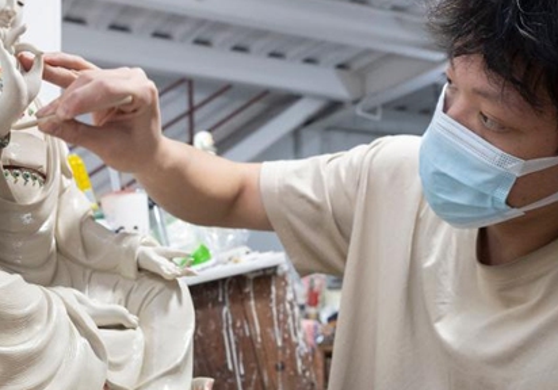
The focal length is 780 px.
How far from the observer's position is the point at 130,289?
1.44m

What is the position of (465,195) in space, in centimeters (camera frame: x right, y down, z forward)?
(30, 0, 126)

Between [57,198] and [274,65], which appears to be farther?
[274,65]

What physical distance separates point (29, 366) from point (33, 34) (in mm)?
1115

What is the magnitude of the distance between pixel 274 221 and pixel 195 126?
6339 millimetres

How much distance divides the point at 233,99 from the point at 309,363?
18.5ft

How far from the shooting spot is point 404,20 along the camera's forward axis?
6.19 m

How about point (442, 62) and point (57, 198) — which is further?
point (442, 62)

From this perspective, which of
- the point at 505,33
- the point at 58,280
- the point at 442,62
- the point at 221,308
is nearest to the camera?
the point at 505,33

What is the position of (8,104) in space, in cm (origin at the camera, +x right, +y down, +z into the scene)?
(-41, -14, 120)

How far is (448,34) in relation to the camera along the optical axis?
1.27m

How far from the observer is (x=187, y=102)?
743cm

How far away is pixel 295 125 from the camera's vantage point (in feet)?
25.3

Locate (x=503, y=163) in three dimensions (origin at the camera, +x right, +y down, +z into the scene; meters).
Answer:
(0.35, -0.05, 1.22)

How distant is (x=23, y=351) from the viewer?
115 cm

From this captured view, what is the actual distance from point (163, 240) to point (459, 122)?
1.48 metres

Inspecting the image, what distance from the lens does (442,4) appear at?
4.26 ft

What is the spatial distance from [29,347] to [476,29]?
2.70 feet

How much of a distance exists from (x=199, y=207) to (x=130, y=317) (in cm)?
32

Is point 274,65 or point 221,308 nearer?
point 221,308

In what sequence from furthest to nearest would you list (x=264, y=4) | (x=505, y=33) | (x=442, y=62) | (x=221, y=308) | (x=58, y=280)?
(x=442, y=62), (x=264, y=4), (x=221, y=308), (x=58, y=280), (x=505, y=33)

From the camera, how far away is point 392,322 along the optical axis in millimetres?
1400

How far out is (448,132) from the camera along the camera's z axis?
1279mm
